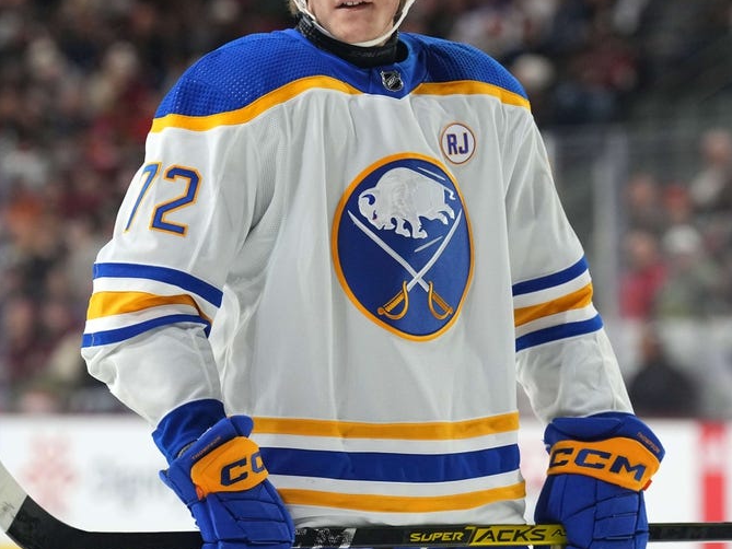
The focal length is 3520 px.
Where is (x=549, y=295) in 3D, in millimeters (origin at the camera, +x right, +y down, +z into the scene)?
(236, 27, 4518)

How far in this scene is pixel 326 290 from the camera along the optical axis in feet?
13.3

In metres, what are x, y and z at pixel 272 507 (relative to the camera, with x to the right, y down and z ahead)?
(-0.10, 0.25, 3.82)

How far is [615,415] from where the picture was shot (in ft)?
14.4

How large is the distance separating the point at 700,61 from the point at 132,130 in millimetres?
2959

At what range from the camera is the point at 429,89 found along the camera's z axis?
4338 mm

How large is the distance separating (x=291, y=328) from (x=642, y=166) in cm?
875

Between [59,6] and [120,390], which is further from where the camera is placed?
[59,6]

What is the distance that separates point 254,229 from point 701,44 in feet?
46.2

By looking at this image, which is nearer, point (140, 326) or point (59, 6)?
point (140, 326)

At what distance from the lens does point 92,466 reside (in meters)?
14.3

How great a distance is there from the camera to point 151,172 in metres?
4.06

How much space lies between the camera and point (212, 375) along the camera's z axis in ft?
12.9

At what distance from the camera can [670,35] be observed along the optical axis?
18.1 meters

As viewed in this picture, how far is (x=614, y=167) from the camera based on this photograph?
1273cm

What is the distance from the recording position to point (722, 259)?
12425mm

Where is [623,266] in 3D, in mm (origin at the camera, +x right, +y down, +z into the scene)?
(925, -30, 12665)

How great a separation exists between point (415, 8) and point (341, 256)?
14532 mm

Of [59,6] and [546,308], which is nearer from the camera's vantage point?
[546,308]

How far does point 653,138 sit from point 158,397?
892cm

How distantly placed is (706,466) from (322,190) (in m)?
9.02
